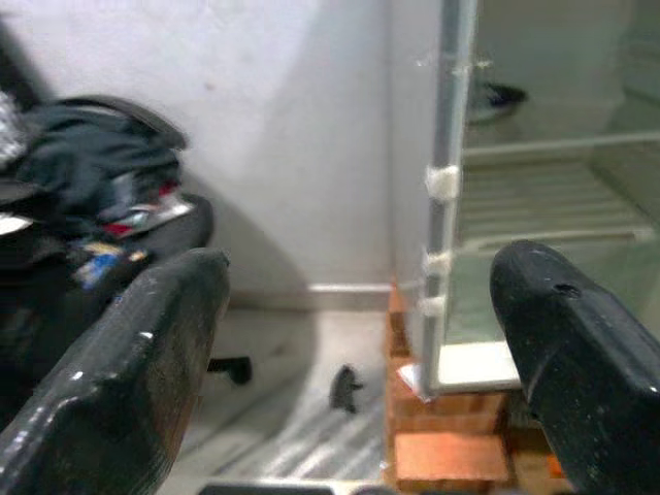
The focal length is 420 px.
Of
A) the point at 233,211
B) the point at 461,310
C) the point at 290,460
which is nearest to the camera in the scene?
the point at 461,310

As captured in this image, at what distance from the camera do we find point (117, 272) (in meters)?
0.66

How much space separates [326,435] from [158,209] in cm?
59.9

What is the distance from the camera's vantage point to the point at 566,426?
71 mm

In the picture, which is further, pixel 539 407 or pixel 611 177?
pixel 611 177

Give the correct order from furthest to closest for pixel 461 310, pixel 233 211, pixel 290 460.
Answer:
pixel 233 211 > pixel 290 460 > pixel 461 310

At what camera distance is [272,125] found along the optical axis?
0.94 metres

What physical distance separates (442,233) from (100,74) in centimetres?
83.2

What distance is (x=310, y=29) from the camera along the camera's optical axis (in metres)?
0.83

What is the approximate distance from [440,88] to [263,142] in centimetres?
59.1

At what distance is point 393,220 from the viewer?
3.326 ft

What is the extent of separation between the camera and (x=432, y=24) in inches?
17.32

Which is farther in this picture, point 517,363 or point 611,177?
point 611,177

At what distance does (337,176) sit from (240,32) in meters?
0.36

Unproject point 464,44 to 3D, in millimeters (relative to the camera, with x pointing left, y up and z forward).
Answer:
(-136, 203, 416)

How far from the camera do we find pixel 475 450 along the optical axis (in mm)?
804

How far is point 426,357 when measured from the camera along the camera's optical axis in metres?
0.69

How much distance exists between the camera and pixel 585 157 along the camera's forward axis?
84.9cm

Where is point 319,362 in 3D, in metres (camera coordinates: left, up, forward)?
(0.028, -0.301, 1.080)

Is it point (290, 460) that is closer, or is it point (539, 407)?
point (539, 407)

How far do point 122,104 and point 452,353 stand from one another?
832mm

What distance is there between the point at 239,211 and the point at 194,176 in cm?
13.9

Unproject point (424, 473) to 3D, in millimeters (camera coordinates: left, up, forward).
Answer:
(-179, -430, 780)
